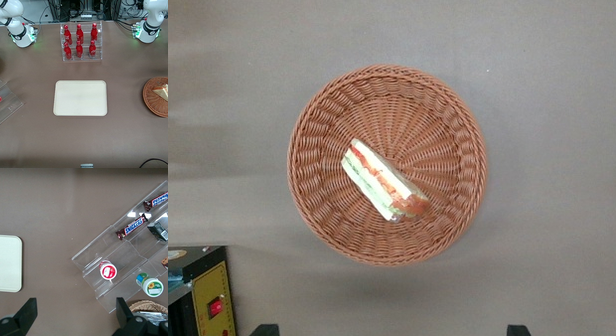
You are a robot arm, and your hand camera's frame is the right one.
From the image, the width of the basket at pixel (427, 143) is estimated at two hundred eighty-nine millimetres.
